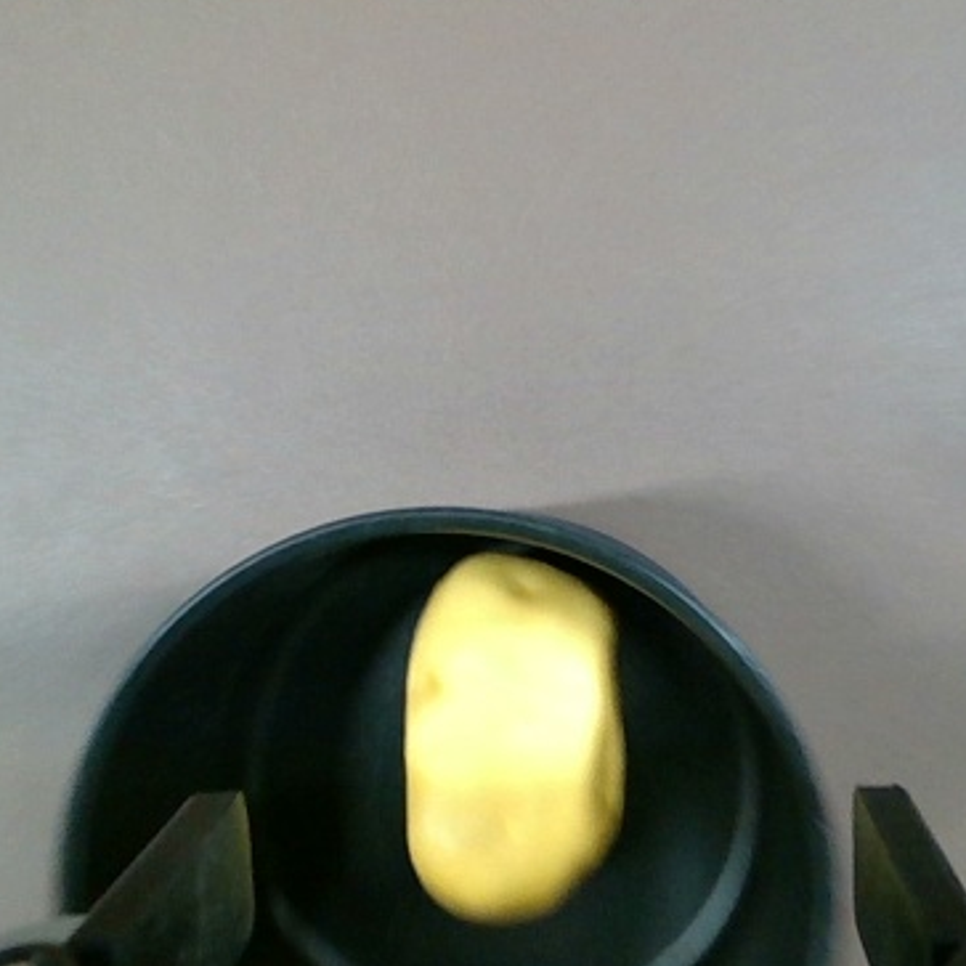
Measured at the fingertips, my distance to the pot @ (160, 720) is 13.7 centimetres.
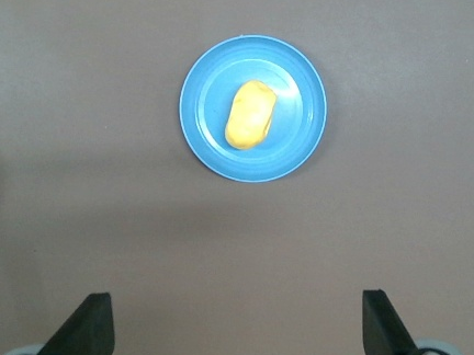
Measured at the fingertips, my distance to the plate @ (202, 142) is 43.4 centimetres.
